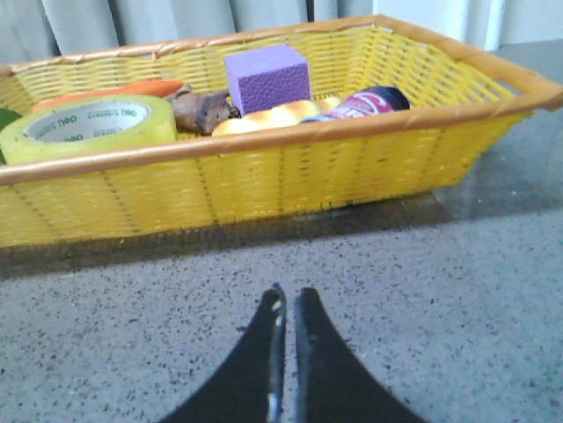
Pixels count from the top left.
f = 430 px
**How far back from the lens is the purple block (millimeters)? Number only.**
338

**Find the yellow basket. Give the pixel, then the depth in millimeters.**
289,166, 218 mm

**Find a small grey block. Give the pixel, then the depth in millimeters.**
no small grey block in this image

